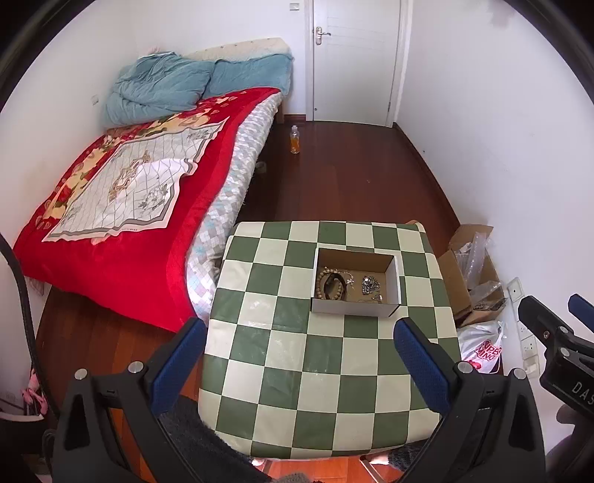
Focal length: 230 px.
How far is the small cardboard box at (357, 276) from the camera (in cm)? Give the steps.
True size: about 13.4 cm
Endpoints: (354, 315), (359, 251)
Apparent size = sqrt((359 - 354)^2 + (315 - 251)^2) = 64 px
Distance = focal length * true size / apparent size = 230 * 13.4 / 64 = 48.2 cm
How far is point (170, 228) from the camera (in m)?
0.53
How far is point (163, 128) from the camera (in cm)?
111.7
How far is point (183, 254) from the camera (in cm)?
49.4
